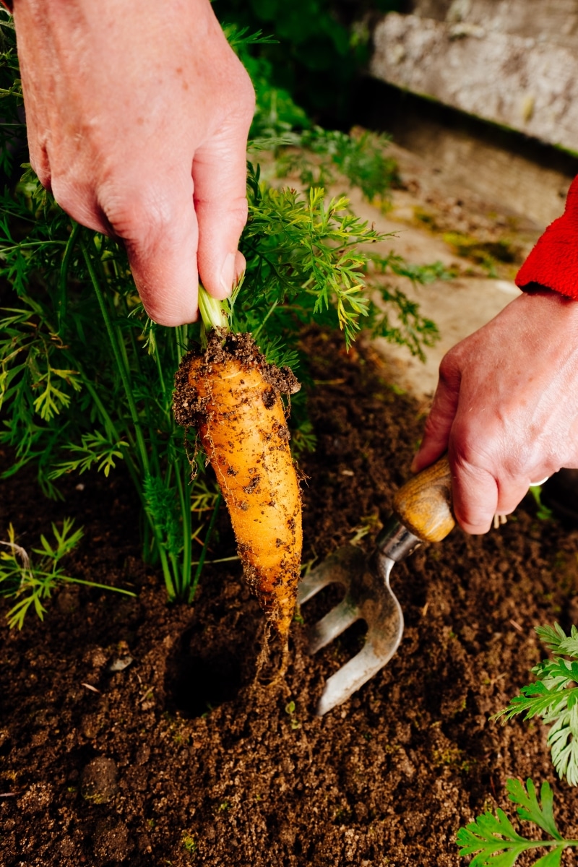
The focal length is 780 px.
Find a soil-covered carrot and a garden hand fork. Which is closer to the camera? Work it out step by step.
Soil-covered carrot: at (248, 459), depth ≈ 32.6 cm
Garden hand fork: at (373, 581), depth ≈ 39.4 cm
Comparison: 32.6 < 39.4
Answer: soil-covered carrot
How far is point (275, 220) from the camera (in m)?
0.314
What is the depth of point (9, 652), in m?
0.380
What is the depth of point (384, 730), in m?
0.375
